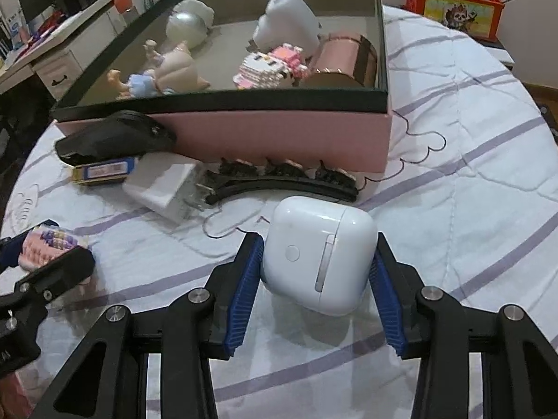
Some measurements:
Which is the more faraway one, the white earbud case at pixel x=318, y=254 or the pink box at pixel x=271, y=134?
=> The pink box
Judging by the image, how wide do you think the white earbud case at pixel x=318, y=254 is?
=> 4.0 cm
How far is the white earbud case at pixel x=318, y=254 to the pink box at pixel x=271, y=134?
=> 7.9 cm
